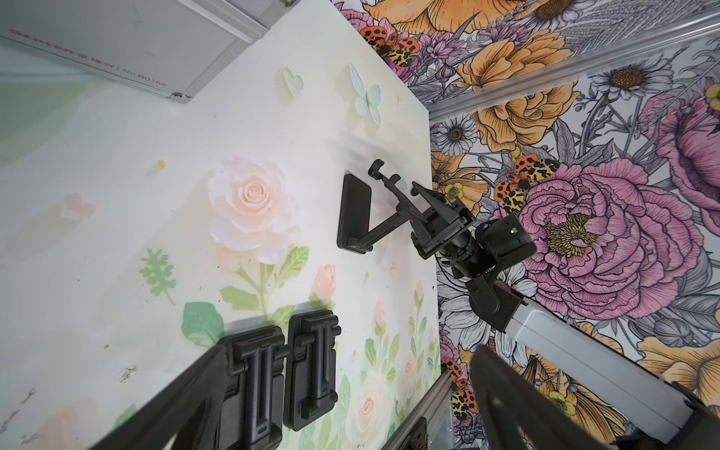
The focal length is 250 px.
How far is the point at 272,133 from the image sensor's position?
30.8 cm

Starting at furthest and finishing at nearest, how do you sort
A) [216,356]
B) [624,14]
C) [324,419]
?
[624,14], [324,419], [216,356]

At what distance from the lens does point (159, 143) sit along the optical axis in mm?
214

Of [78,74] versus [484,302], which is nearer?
[78,74]

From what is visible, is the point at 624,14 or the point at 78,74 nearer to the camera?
the point at 78,74

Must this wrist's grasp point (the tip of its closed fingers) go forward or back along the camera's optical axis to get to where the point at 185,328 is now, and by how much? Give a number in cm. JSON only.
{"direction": "forward", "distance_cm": 12.3}

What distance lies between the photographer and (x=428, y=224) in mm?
413

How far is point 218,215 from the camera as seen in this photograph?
0.816 feet

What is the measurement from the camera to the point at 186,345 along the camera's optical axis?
0.218 meters

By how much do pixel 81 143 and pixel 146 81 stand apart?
61 millimetres

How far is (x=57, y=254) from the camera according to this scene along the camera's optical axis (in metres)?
0.164

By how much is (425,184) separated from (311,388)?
0.538 metres

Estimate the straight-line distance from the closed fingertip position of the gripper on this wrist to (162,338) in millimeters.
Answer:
194

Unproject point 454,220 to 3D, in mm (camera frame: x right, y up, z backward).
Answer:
(158, -4, -391)

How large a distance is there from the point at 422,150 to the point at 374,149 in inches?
9.96

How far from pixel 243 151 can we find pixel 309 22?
0.232m

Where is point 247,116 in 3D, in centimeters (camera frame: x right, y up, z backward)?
(-11.7, 10.5, -28.2)

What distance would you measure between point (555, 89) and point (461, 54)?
0.274 meters

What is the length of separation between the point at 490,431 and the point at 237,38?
22.0 centimetres

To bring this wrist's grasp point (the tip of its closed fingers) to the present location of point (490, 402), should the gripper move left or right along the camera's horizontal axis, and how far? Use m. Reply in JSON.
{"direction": "right", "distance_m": 0.047}

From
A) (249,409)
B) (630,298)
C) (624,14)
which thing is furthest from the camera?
(630,298)

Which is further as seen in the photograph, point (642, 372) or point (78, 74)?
point (642, 372)

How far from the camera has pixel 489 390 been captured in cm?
8.5

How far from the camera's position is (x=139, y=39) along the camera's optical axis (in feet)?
0.501

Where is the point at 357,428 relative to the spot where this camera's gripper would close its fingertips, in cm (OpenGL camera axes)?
(0.7, -25.9, -30.0)

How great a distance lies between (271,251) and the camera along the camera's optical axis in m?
0.294

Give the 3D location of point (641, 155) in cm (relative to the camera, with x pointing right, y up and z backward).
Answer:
(61.4, 12.3, -53.5)
